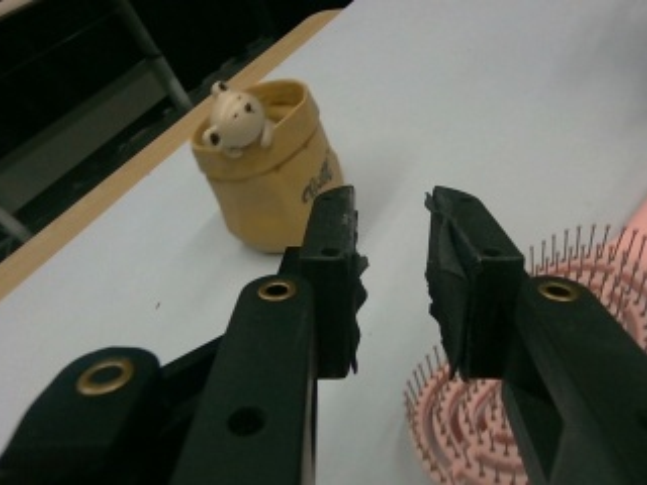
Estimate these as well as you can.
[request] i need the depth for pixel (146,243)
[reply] About 34.1 centimetres
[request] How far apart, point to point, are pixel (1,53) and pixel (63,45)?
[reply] About 17.7 centimetres
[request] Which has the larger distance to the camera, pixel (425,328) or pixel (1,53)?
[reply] Pixel (1,53)
